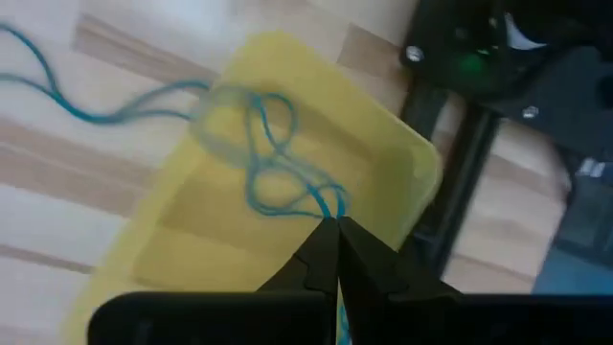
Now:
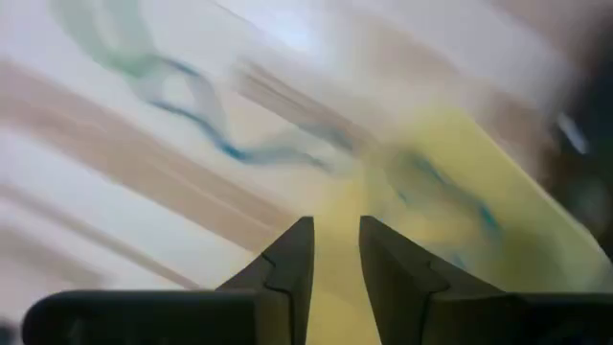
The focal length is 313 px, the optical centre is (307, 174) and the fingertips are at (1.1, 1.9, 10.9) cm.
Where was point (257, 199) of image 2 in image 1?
[125, 163]
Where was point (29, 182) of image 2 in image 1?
out of view
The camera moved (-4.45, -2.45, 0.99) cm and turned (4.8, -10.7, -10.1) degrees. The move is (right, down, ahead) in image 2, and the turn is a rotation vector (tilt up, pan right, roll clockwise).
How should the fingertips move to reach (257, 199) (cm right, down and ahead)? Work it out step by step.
Match in image 1: (125, 163)
Lens distortion: small
Without the rotation = (125, 163) rotated by (-4.8, 10.7, 10.1) degrees = (199, 165)
Disparity in x = 199 − 257 = -58 px
Pixels from centre = 199 − 307 = -108 px
Depth = (focal length × move right − pixels from centre × move ahead) ÷ disparity = (313 × (-4.45) − (-108) × 0.99) ÷ (-58) = (-1392.85 − (-106.92)) ÷ (-58) = -1285.93 ÷ (-58) = 22.2 cm
Right of the camera = (x − centre x) × depth ÷ focal length = (257 − 307) × 22.2 ÷ 313 = -3.5 cm
Down from the camera = (y − centre y) × depth ÷ focal length = (199 − 174) × 22.2 ÷ 313 = 1.8 cm
Offset = (right, down, depth) − fingertips = (-3.5, 1.8, 22.2) − (1.1, 1.9, 10.9) = (-4.6, -0.1, 11.3) cm
Between the fingers? no
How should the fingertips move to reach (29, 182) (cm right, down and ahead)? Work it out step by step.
Match in image 1: out of view, so can't triangulate
Estimated depth ≈ 20.8 cm
Right of the camera ≈ -18.8 cm
Down from the camera ≈ 0.5 cm
Offset = (right, down, depth) − fingertips = (-18.8, 0.5, 20.8) − (1.1, 1.9, 10.9) = (-19.9, -1.4, 9.9) cm
Between the fingers? no
